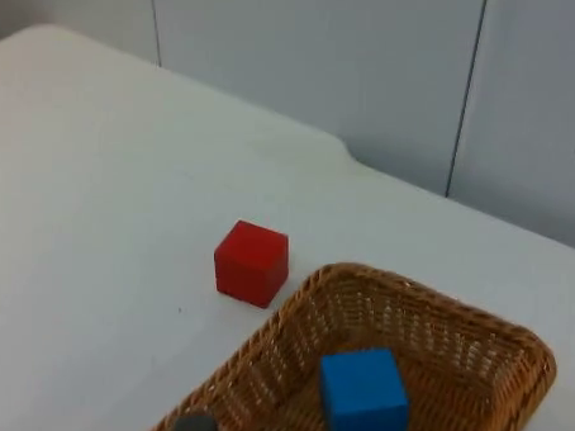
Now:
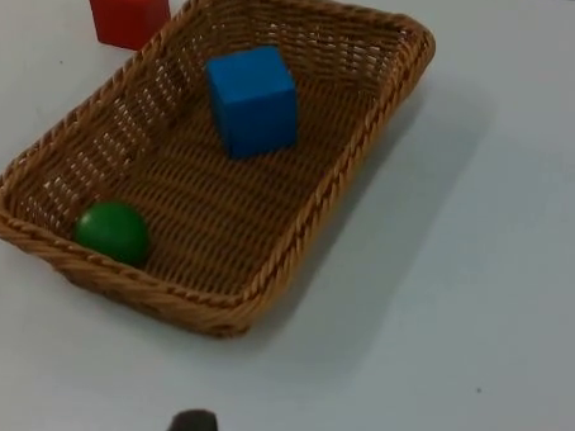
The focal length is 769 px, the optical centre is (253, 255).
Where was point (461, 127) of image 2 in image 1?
out of view
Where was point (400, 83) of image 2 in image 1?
[518, 410]
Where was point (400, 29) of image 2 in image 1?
[519, 344]
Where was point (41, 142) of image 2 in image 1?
out of view
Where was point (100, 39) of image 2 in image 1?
[219, 289]
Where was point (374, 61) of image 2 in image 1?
[489, 363]
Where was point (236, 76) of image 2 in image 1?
[349, 381]
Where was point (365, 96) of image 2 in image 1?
[477, 396]
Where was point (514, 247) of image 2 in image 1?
out of view
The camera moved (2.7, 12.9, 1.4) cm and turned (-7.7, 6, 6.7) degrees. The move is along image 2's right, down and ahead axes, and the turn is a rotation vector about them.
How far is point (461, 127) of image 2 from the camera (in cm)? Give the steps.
In image 1: out of view, so can't triangulate
Estimated depth ~ 58.2 cm
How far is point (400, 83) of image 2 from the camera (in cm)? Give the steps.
In image 1: (518, 410)
Lens distortion: small
With the camera's turn undone = (518, 410) rotated by (7.7, -6, -6.7) degrees = (437, 276)
Disparity in y = 276 - 83 = 193 px
Pixels from centre = 276 - 255 = 21 px
Depth = (focal length * move down - pixels from centre * move ahead) / disparity = (769 * 12.9 - 21 * 1.4) / 193 = (9920.1 - 29.4) / 193 = 9890.7 / 193 = 51.2 cm
